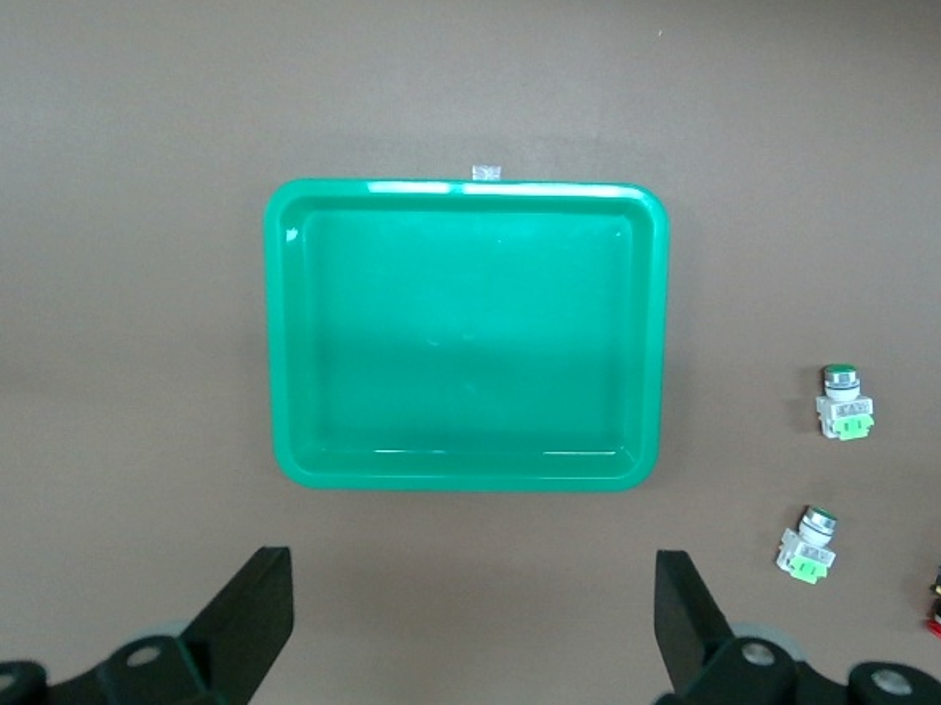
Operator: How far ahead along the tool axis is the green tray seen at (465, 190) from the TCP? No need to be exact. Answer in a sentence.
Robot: The green tray seen at (465, 190) is 35 centimeters ahead.
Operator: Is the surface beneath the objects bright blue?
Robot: No, it is greyish-brown.
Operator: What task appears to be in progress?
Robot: A gripper appears to be set up to pick up small components and place them in a container.
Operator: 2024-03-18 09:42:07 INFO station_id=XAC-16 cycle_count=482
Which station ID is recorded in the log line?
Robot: XAC-16
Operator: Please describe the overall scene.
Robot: An empty green tray rests on a plain greyish-brown surface, viewed from above. Two small white components with green parts lie to its right, and another object is partly visible at the right edge. Two black gripper fingers extend into view from the bottom corners.
